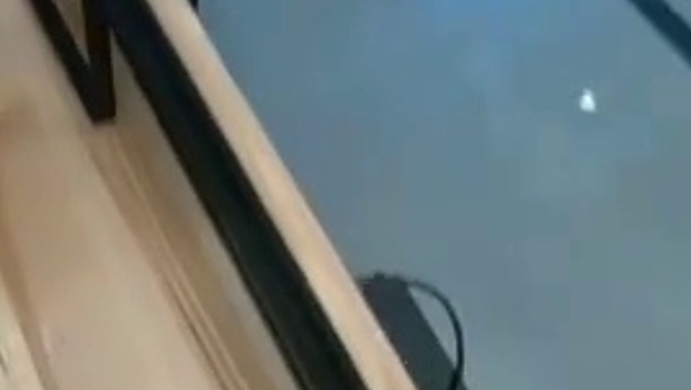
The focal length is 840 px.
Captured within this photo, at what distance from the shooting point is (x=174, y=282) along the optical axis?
1.163 ft

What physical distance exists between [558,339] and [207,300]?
113.1 centimetres

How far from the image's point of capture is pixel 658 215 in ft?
5.206

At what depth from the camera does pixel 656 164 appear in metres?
1.656

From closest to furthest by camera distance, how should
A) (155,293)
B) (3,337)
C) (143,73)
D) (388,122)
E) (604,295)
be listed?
(3,337) < (155,293) < (143,73) < (604,295) < (388,122)

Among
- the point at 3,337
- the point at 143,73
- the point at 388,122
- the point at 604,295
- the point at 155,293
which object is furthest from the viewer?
the point at 388,122

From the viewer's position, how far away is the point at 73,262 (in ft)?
1.151

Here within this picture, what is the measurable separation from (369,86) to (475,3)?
332 mm

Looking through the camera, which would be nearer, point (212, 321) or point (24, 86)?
point (212, 321)

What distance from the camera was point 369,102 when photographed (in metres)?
1.625

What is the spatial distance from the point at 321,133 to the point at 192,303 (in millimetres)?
1222

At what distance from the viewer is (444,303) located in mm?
1398

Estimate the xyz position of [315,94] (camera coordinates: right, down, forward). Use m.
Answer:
(-0.063, -0.185, 1.615)

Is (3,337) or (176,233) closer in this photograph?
(3,337)

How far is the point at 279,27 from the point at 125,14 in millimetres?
1307

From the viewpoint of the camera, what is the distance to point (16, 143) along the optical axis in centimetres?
38.2

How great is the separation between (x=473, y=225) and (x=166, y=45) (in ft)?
3.727

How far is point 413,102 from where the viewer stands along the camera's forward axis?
164.7 cm

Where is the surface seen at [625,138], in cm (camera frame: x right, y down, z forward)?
(49.5, -9.6, 168.2)

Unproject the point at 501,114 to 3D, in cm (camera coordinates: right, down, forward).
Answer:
(27.5, -14.2, 166.1)

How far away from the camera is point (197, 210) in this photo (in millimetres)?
378

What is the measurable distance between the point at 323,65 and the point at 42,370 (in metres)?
1.383

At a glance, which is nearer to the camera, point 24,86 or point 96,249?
point 96,249
